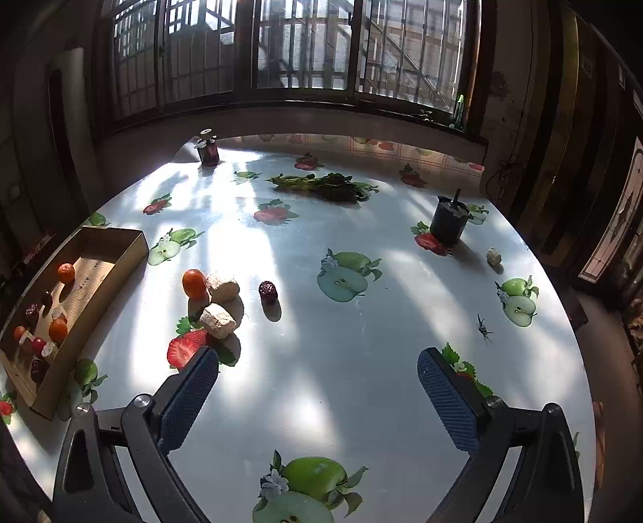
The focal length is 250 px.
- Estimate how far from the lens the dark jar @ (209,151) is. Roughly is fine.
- 0.58 meters.
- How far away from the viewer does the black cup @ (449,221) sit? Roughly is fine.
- 0.35 meters.
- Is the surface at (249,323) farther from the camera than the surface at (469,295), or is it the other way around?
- The surface at (469,295).
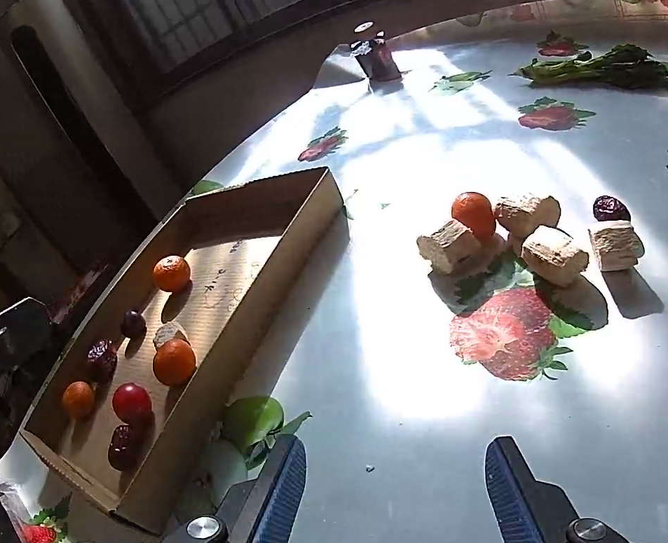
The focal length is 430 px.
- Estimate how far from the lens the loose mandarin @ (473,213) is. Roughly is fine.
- 0.24 meters.
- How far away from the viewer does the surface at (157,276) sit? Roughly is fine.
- 0.37 meters.
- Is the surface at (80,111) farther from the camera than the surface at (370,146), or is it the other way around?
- The surface at (80,111).
